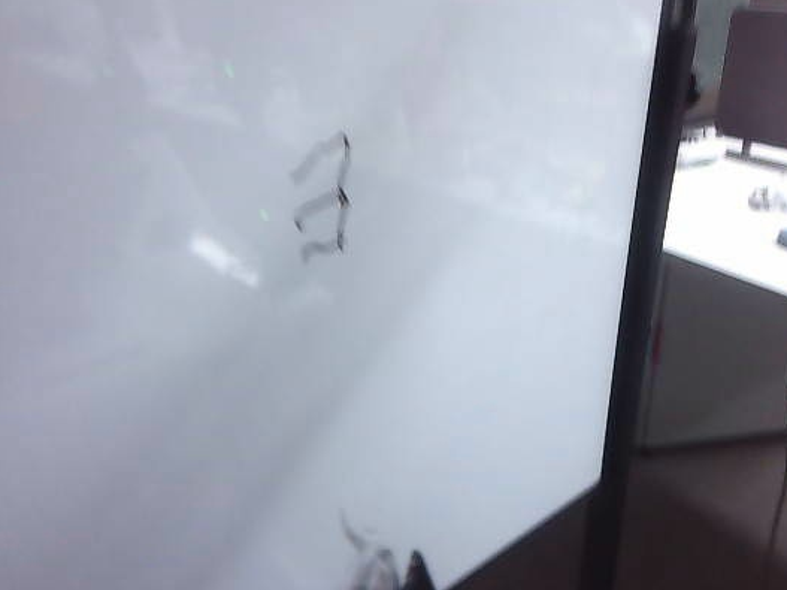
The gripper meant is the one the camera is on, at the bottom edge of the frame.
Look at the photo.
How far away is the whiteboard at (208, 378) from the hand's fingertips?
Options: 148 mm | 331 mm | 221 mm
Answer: 331 mm
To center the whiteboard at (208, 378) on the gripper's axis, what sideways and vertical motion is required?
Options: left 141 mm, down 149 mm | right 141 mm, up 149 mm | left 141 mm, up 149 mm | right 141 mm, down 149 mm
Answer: left 141 mm, down 149 mm
